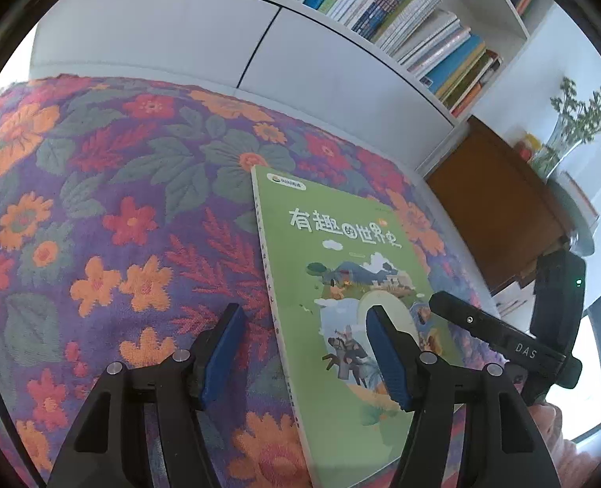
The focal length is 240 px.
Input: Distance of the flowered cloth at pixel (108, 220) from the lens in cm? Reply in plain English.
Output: The camera is 10.5 centimetres from the flowered cloth at pixel (108, 220).
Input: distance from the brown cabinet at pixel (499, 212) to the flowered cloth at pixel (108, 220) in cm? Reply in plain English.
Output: The distance is about 61.1 centimetres.
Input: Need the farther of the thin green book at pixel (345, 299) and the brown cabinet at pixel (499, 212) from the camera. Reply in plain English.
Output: The brown cabinet is the more distant one.
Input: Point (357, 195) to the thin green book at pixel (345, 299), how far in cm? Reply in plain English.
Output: Close to 14.4 centimetres.
